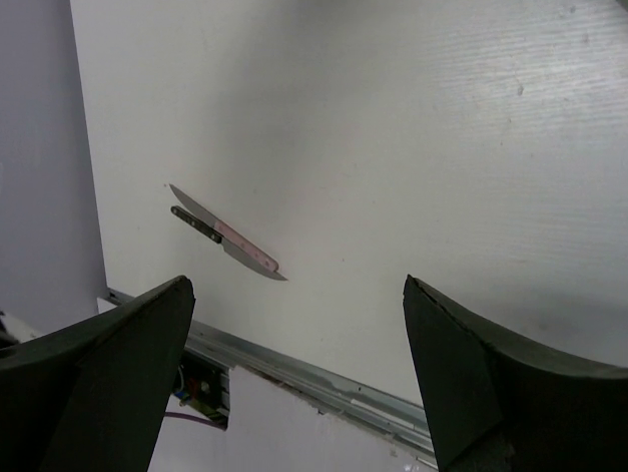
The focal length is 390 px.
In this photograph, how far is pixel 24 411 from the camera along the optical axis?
62mm

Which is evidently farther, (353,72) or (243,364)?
(243,364)

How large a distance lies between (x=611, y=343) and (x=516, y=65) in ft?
0.698

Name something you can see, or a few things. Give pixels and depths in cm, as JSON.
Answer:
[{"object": "counter", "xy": [445, 145], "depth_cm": 33.0}]

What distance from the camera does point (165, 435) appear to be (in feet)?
2.390

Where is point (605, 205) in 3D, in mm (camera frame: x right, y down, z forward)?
(201, -21, 267)

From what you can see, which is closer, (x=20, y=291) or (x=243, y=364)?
(x=243, y=364)

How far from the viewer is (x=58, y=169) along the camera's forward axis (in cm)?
74.3

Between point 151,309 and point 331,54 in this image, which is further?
point 331,54

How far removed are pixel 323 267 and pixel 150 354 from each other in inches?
12.84

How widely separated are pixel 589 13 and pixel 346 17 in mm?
196

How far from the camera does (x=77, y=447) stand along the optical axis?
7.7cm

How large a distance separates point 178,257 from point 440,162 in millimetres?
429

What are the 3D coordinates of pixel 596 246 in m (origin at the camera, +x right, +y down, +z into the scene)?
(0.200, 0.007, 0.274)

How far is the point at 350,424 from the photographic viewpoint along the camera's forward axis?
1.429ft

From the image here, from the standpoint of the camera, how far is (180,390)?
635 millimetres

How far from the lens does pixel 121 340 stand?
9.3 cm

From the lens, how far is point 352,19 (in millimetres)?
365
